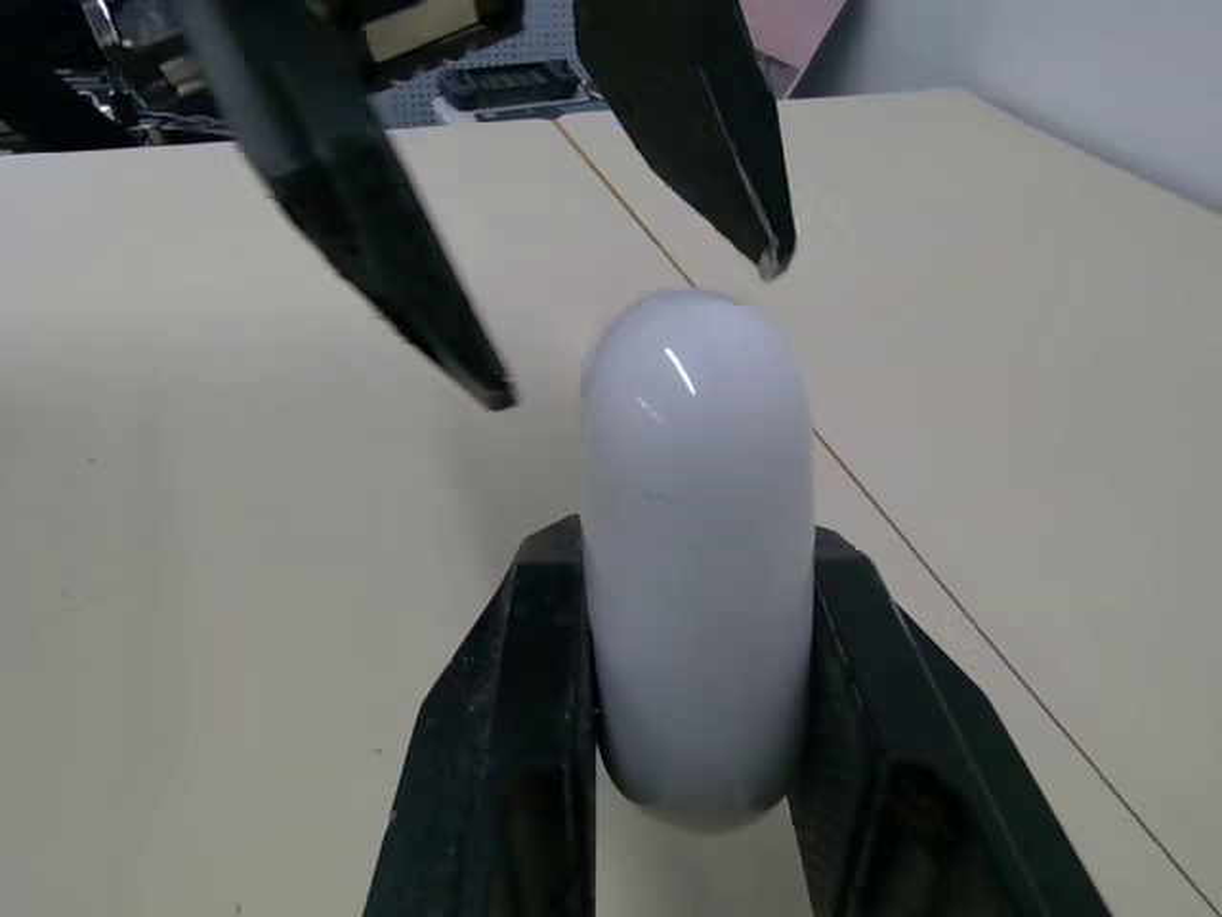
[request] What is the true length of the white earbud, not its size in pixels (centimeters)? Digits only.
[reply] 5.0
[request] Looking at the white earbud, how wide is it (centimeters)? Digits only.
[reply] 2.1
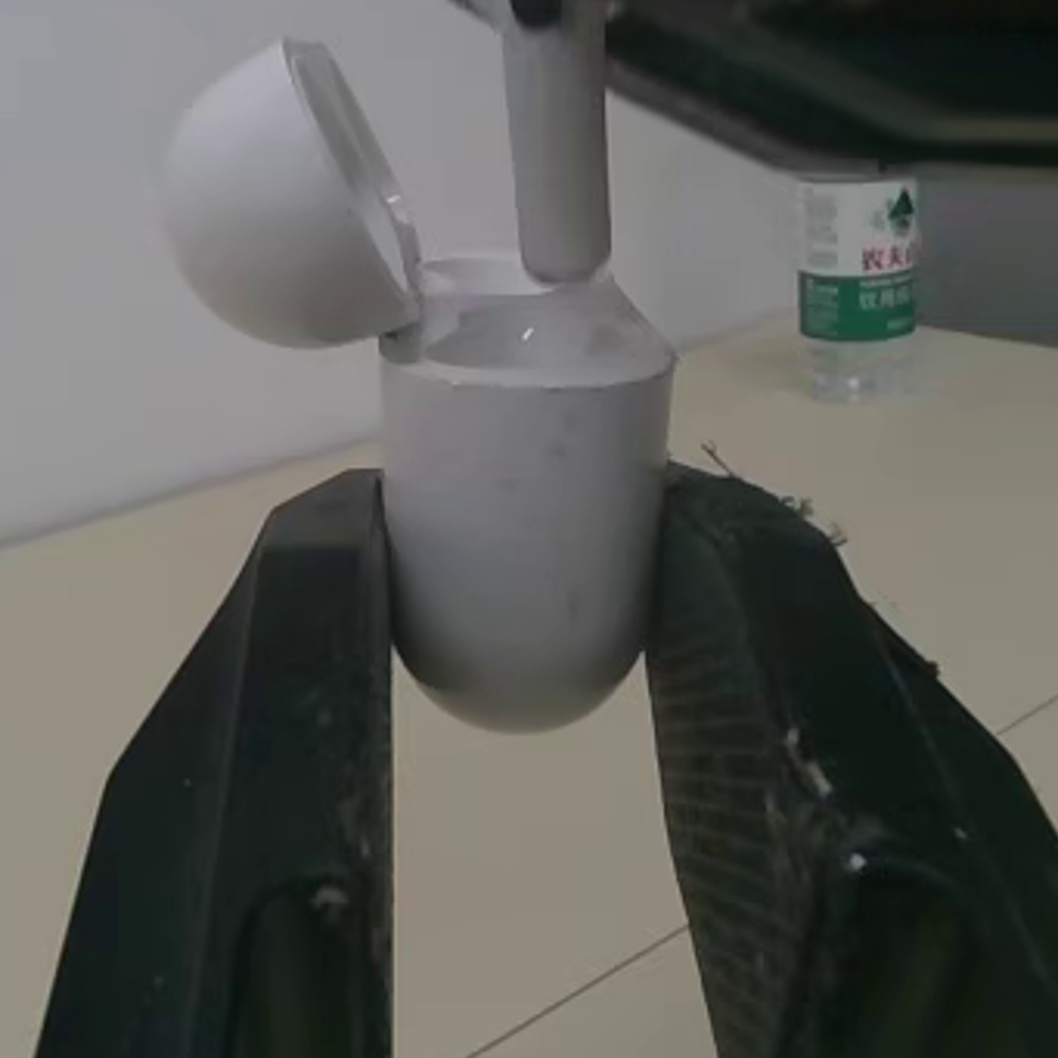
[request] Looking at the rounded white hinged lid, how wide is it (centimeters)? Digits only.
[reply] 1.5
